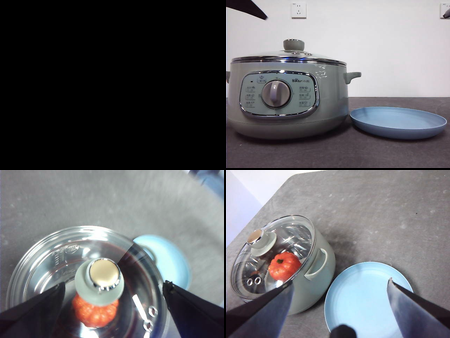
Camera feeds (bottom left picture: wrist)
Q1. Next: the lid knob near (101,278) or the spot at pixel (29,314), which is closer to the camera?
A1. the spot at pixel (29,314)

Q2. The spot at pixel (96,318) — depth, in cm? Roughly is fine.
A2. 26 cm

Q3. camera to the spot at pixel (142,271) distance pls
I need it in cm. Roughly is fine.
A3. 31 cm

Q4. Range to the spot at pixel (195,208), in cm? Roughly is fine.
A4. 68 cm

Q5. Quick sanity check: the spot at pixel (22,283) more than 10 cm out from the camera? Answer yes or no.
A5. yes

